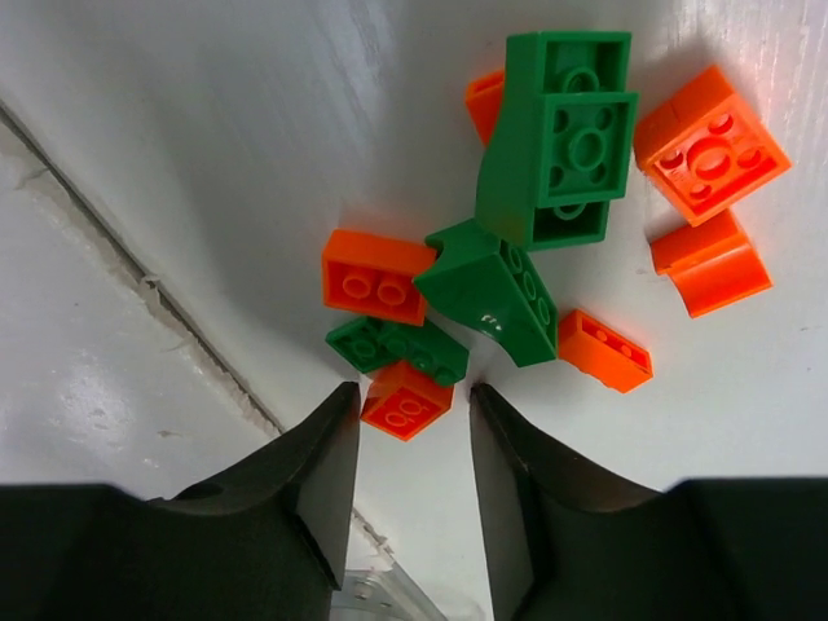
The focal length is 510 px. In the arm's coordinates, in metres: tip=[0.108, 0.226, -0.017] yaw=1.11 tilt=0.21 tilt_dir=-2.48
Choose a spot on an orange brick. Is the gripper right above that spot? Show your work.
Orange brick: at (705, 149)
Where the gripper would land: (413, 390)
Offset right in the image ≈ 0.048 m
Offset up in the image ≈ 0.085 m
Image right, in the arm's axes = (cos(yaw), sin(yaw)) = (cos(1.11), sin(1.11)) = (0.445, 0.896)
Image up, in the arm's axes = (-sin(yaw), cos(yaw)) = (-0.896, 0.445)
Move = offset right × image right + offset up × image up = 0.048 × (0.445, 0.896) + 0.085 × (-0.896, 0.445) = (-0.055, 0.081) m
New position = tip + move = (0.108, 0.226) + (-0.055, 0.081) = (0.053, 0.307) m
Length of the move = √((-0.055)² + 0.081²) = 0.098 m
Lined up (within 0.02 m)? 0.098 ≥ 0.02, so no
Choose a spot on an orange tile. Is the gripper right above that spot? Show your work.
Orange tile: at (593, 348)
Where the gripper would land: (413, 390)
Offset right in the image ≈ 0.044 m
Offset up in the image ≈ 0.031 m
Image right, in the arm's axes = (cos(yaw), sin(yaw)) = (cos(1.11), sin(1.11)) = (0.445, 0.896)
Image up, in the arm's axes = (-sin(yaw), cos(yaw)) = (-0.896, 0.445)
Move = offset right × image right + offset up × image up = 0.044 × (0.445, 0.896) + 0.031 × (-0.896, 0.445) = (-0.008, 0.053) m
New position = tip + move = (0.108, 0.226) + (-0.008, 0.053) = (0.100, 0.279) m
Length of the move = √((-0.008)² + 0.053²) = 0.054 m
Lined up (within 0.02 m)? 0.054 ≥ 0.02, so no
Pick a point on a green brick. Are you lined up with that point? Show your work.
Green brick: at (432, 352)
Where the gripper would land: (413, 390)
Offset right in the image ≈ 0.007 m
Offset up in the image ≈ 0.025 m
Image right, in the arm's axes = (cos(yaw), sin(yaw)) = (cos(1.11), sin(1.11)) = (0.445, 0.896)
Image up, in the arm's axes = (-sin(yaw), cos(yaw)) = (-0.896, 0.445)
Move = offset right × image right + offset up × image up = 0.007 × (0.445, 0.896) + 0.025 × (-0.896, 0.445) = (-0.019, 0.017) m
New position = tip + move = (0.108, 0.226) + (-0.019, 0.017) = (0.089, 0.243) m
Length of the move = √((-0.019)² + 0.017²) = 0.025 m
Lined up (within 0.02 m)? 0.025 ≥ 0.02, so no
